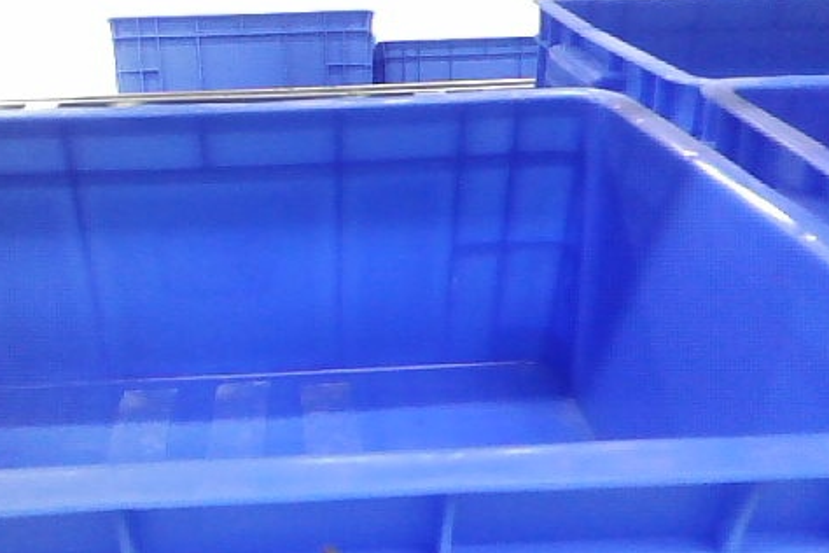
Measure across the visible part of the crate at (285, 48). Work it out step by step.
Real span ≈ 36.3 cm
Edge pixels: (115, 55), (372, 47)
Span in pixels = sqrt((372 - 115)^2 + (55 - 47)^2) = 257 px
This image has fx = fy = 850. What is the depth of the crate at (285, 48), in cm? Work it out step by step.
Depth = focal length * real span / span in pixels = 850 * 36.3 / 257 = 120.1 cm
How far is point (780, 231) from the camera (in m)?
0.280
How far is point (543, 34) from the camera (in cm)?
68.3
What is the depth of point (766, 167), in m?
0.371
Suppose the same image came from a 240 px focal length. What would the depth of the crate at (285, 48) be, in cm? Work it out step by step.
Depth = focal length * real span / span in pixels = 240 * 36.3 / 257 = 33.9 cm
